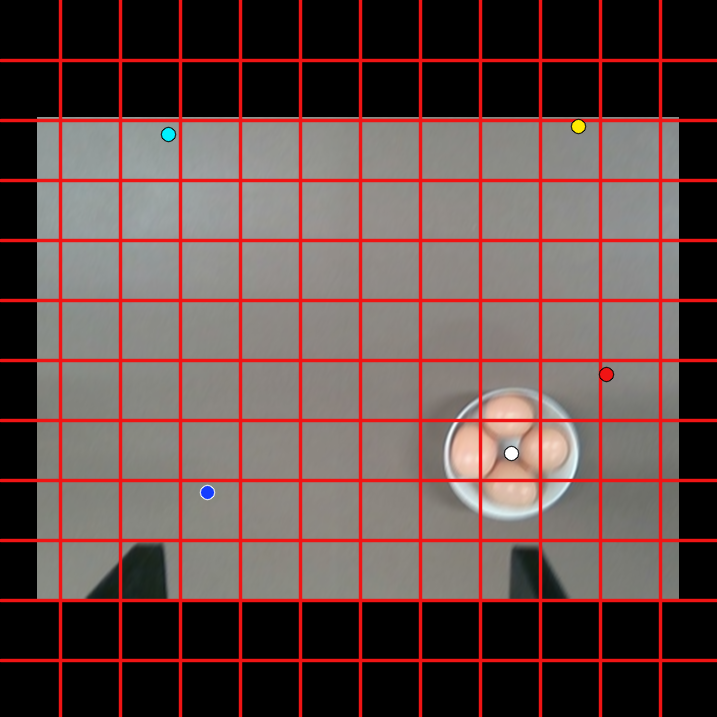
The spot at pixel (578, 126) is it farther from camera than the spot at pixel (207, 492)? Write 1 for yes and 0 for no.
0

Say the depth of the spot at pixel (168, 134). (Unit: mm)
roughly 547mm

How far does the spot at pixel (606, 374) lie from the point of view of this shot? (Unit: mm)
roughly 547mm

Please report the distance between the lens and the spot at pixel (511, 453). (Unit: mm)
roughly 544mm

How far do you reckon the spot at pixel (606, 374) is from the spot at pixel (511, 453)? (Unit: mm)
roughly 119mm

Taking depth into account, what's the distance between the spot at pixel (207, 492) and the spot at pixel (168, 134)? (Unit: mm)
roughly 348mm

